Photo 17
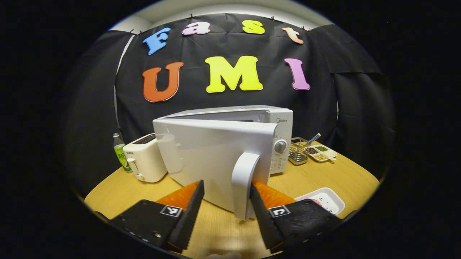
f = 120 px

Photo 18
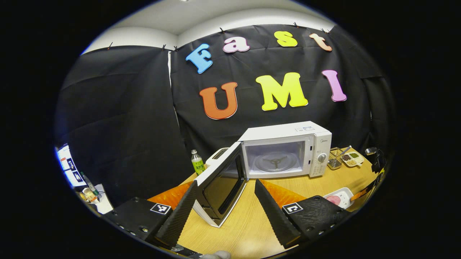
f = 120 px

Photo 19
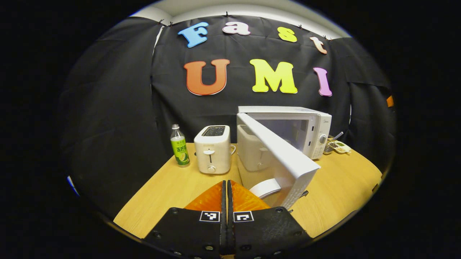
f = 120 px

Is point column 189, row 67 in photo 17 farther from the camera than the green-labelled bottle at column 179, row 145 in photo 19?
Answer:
Yes.
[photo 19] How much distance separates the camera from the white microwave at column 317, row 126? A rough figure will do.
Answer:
36 centimetres.
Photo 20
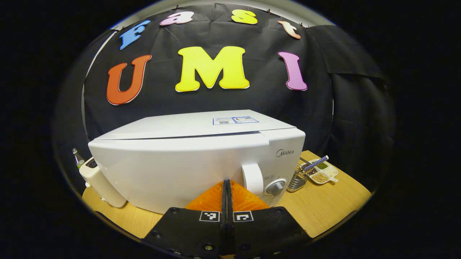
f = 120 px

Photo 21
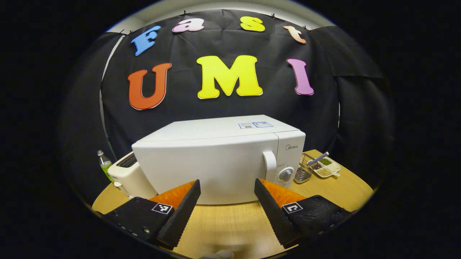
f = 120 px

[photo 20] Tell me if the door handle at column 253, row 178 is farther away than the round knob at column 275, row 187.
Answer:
No.
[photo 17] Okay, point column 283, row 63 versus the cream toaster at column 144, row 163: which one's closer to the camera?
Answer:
The cream toaster at column 144, row 163.
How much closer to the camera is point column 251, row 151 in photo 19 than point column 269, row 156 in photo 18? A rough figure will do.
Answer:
39 centimetres.
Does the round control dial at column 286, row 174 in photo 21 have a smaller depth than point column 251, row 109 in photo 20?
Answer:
Yes.
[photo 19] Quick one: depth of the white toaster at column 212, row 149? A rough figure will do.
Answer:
36 centimetres.
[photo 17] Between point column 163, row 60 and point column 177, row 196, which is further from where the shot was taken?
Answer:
Point column 163, row 60.
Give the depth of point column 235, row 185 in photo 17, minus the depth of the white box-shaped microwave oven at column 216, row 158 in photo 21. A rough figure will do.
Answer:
-9 centimetres.
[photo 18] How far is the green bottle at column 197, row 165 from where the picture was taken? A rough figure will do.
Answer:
56 centimetres.
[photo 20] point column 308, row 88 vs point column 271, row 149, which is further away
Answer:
Point column 308, row 88.
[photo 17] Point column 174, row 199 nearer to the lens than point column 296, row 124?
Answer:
Yes.
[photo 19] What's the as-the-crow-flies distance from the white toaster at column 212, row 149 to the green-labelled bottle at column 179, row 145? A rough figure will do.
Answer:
15 centimetres.
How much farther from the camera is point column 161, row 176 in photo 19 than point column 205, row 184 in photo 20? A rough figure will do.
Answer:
23 centimetres.
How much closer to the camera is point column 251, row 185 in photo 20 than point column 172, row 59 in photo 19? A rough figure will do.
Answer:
46 centimetres.
